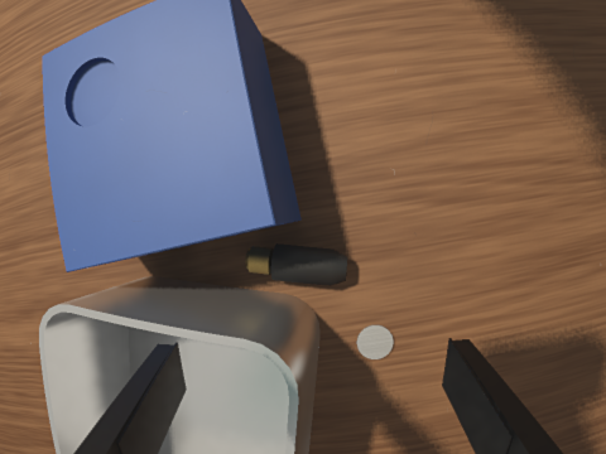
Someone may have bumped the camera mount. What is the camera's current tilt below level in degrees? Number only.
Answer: 82
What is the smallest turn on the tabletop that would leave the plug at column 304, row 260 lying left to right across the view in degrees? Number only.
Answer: 5
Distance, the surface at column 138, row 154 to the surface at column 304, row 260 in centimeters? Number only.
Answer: 8.8
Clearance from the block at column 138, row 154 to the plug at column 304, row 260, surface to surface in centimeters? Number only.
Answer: 0.7
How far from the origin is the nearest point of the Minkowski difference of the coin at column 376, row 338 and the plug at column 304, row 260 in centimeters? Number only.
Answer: 2.9
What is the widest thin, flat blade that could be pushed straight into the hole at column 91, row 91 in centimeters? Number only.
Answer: 3.1
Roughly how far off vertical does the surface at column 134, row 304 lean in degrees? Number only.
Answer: 0
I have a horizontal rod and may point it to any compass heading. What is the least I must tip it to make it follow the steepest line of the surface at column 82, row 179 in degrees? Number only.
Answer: 0
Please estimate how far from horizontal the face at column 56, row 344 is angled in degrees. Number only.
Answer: 90
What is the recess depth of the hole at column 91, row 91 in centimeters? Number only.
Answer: 0.4
